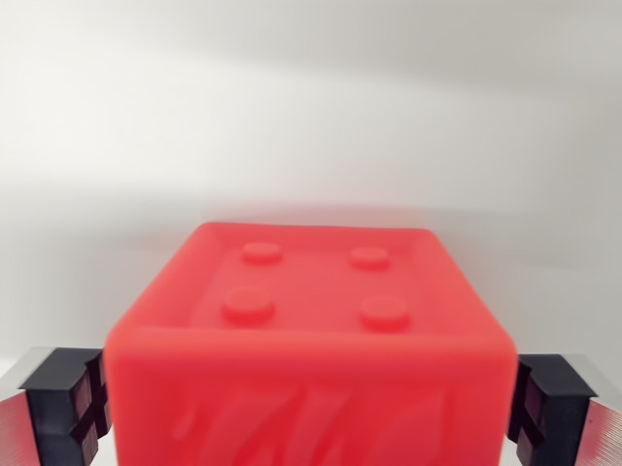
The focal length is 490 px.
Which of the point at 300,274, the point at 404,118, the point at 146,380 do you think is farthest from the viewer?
the point at 404,118

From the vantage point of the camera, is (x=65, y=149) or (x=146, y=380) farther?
(x=65, y=149)

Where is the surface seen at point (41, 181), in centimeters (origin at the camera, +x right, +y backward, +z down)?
(-6.3, -11.2, -1.2)

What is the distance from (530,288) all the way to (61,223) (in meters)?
0.112

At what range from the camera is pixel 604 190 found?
0.368ft

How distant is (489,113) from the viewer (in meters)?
0.107

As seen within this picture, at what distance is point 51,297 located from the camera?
121 mm

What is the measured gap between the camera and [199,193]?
113 mm

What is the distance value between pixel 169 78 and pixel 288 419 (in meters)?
0.075

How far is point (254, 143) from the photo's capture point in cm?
10.9

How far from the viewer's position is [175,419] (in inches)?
2.63

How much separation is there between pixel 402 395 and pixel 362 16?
0.247 feet

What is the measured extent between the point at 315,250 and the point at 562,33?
6.8 centimetres

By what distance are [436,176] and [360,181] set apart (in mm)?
17

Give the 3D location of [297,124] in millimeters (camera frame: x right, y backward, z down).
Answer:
(-5, -108, -24)

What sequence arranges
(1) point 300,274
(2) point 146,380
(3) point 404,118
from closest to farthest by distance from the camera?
(2) point 146,380 < (1) point 300,274 < (3) point 404,118

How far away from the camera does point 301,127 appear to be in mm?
108

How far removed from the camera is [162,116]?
0.108 metres

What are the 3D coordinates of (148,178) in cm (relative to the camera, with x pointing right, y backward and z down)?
(-3.9, -11.2, -1.3)

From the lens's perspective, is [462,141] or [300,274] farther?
[462,141]

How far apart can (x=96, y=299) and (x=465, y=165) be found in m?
0.093

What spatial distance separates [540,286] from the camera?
0.119 m

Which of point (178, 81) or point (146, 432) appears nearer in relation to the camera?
point (146, 432)
